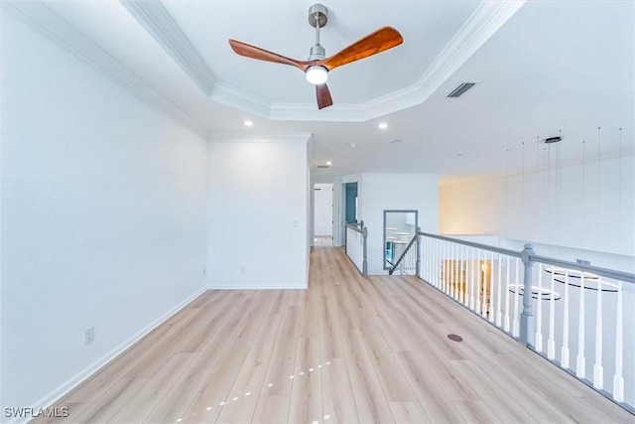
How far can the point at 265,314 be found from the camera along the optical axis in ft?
10.0

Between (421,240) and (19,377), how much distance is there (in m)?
5.28

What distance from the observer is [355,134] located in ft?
13.2

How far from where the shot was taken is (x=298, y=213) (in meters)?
4.07

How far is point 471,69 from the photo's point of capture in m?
2.14

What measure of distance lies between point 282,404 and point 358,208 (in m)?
6.87

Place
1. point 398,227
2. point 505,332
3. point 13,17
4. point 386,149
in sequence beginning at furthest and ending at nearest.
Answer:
point 398,227
point 386,149
point 505,332
point 13,17

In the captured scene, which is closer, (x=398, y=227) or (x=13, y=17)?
(x=13, y=17)

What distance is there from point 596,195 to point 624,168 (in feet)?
2.21

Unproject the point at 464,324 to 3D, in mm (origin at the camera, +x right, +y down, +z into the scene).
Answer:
(1740, 1324, 2795)

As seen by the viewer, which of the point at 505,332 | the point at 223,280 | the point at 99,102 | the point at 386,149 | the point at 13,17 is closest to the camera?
the point at 13,17

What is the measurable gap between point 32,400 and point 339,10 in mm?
3407

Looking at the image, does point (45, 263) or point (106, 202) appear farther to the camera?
point (106, 202)

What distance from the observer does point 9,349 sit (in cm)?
142

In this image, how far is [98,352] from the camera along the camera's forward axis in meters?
2.01

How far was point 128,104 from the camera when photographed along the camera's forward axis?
2320mm

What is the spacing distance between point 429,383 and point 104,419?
2.25 metres

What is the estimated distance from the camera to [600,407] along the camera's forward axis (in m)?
1.60

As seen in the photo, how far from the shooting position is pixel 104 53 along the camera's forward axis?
2000 millimetres

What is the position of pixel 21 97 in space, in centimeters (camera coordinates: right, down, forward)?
(-186, -72, 148)

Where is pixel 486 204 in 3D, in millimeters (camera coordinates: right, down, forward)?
(5946, -279, 8320)

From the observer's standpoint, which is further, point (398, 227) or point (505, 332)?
point (398, 227)

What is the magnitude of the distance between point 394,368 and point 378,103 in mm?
3051
